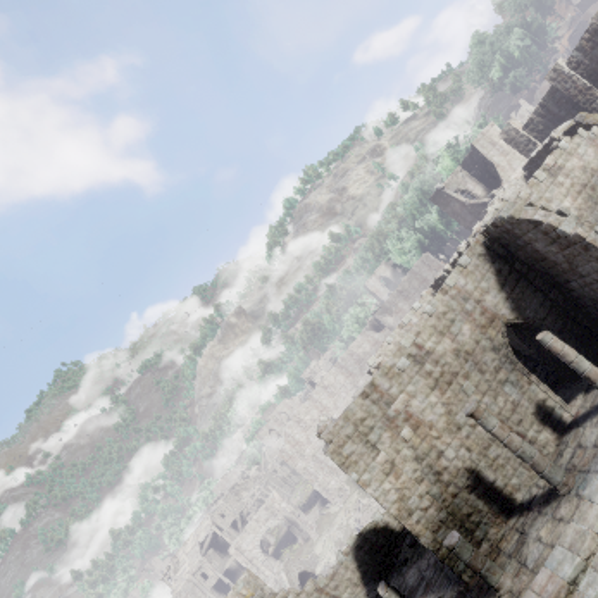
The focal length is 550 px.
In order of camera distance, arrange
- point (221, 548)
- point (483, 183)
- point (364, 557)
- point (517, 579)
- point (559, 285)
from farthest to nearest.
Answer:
point (221, 548) > point (483, 183) > point (364, 557) > point (559, 285) > point (517, 579)

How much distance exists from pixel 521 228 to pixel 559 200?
449cm

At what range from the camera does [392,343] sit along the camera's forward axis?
30.4 meters

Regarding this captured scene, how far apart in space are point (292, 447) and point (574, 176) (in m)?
53.6

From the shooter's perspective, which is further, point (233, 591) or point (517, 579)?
point (233, 591)

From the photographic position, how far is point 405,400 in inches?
799

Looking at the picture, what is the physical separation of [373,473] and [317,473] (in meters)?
50.8

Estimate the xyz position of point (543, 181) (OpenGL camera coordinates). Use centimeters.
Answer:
(1053, 502, -2178)

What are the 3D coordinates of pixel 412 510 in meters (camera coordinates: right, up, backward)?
(4.07, -7.16, -19.39)

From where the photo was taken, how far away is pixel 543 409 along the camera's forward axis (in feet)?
66.2

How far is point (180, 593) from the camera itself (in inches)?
2916

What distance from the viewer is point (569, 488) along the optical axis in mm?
16662

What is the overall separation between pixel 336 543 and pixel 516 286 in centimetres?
4687

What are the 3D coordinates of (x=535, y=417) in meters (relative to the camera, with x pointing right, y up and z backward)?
(8.99, -4.46, -20.13)

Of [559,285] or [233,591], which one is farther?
[233,591]

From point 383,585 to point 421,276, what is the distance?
49716 mm

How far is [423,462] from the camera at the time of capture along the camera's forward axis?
785 inches

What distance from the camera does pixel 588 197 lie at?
21.6 metres

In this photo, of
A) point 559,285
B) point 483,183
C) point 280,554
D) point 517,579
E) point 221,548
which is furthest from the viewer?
point 221,548

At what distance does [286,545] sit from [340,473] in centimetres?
1099

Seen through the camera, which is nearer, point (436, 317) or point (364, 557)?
point (436, 317)

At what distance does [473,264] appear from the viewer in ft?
69.9

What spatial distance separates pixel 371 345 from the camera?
69264mm
